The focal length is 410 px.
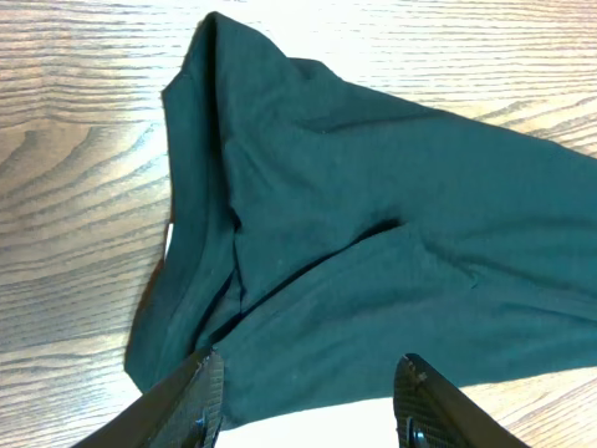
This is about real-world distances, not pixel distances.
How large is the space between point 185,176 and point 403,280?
0.17m

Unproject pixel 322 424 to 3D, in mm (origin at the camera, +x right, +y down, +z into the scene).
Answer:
(19, 159, 317)

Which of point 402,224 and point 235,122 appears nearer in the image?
point 235,122

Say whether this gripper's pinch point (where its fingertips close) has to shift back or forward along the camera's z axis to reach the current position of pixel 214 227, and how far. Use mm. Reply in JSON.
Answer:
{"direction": "forward", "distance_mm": 154}

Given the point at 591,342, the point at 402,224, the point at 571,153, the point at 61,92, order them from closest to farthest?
the point at 61,92
the point at 402,224
the point at 571,153
the point at 591,342

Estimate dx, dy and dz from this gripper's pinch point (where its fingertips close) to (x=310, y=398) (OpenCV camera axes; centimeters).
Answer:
(0.7, 9.6, 20.4)

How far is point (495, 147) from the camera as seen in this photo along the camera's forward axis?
0.30 metres

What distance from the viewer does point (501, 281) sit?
0.32 meters

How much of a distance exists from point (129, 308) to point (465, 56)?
0.921 feet

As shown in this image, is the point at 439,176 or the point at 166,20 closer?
the point at 166,20

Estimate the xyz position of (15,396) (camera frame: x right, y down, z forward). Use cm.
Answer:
(-16.7, 10.2, 24.2)

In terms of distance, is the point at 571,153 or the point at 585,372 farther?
the point at 585,372

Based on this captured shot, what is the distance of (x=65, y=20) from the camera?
0.681ft

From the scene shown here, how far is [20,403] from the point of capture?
0.24 metres

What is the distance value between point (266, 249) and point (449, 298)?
15.5 centimetres

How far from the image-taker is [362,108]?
0.26 metres

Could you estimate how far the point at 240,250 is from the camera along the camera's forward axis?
0.832 ft

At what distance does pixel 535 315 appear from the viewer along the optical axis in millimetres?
349

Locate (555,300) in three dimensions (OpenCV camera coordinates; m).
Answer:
(0.228, 0.068, 0.348)

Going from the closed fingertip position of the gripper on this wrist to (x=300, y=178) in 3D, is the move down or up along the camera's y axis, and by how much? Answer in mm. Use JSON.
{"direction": "up", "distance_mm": 62}

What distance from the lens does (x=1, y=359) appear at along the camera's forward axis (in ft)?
0.77

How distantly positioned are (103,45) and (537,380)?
1.482 feet

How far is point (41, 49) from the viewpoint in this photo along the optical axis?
0.680 ft

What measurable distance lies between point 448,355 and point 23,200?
12.59 inches

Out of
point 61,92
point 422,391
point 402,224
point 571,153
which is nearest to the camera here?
point 422,391

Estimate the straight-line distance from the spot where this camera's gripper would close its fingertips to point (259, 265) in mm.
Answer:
167

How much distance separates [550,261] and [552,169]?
0.08 m
